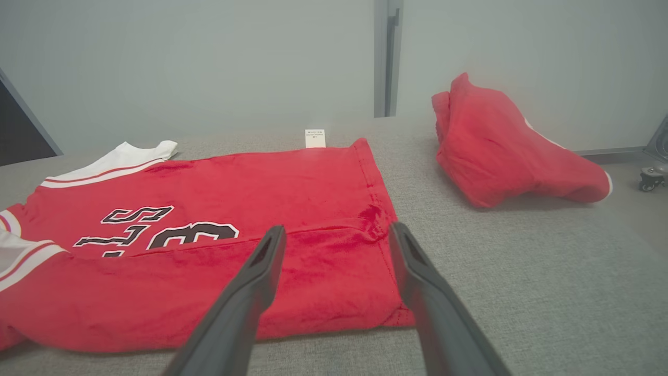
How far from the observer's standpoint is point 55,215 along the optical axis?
0.265m

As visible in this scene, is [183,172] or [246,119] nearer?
[183,172]

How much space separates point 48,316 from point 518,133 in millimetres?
418

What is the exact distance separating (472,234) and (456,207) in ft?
0.112

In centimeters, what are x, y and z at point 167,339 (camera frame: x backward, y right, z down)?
(-16.2, -10.6, 8.2)

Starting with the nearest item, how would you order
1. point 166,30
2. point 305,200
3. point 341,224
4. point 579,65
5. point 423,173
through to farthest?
point 341,224, point 305,200, point 423,173, point 166,30, point 579,65

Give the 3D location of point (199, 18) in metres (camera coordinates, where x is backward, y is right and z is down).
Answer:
(-0.575, -0.309, -0.442)

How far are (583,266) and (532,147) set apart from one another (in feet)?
0.382

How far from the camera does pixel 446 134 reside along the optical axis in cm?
25.1

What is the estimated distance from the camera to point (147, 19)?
568 millimetres

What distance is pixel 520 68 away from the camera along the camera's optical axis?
0.677 meters

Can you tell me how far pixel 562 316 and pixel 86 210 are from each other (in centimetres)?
43.3

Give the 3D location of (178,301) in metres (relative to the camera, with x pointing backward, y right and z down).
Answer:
(-0.178, -0.109, 0.064)

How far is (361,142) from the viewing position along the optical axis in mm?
318

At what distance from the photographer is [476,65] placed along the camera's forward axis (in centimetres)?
67.0

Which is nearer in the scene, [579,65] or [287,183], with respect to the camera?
[287,183]

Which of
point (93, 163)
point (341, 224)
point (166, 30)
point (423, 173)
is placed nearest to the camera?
point (341, 224)

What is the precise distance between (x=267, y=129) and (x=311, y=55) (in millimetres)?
331

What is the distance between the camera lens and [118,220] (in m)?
0.250

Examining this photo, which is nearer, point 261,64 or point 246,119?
point 261,64

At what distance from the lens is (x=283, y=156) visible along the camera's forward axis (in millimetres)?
319

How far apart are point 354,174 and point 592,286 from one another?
21.6cm

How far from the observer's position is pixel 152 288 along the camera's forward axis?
18.7 cm
